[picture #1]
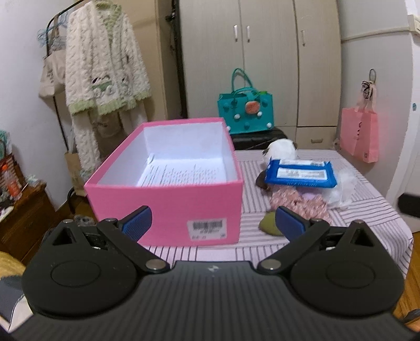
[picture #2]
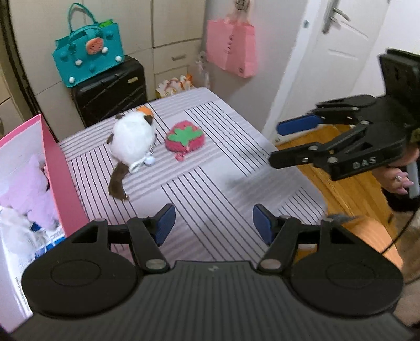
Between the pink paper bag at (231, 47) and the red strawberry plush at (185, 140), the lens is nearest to the red strawberry plush.
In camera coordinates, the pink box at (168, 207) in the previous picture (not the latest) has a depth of 22.7 centimeters.
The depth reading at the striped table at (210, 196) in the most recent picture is 29.6 centimeters.
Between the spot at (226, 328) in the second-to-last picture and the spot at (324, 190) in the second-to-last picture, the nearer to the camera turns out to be the spot at (226, 328) in the second-to-last picture.
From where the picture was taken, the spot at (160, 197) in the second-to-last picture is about 22.0 centimeters away.
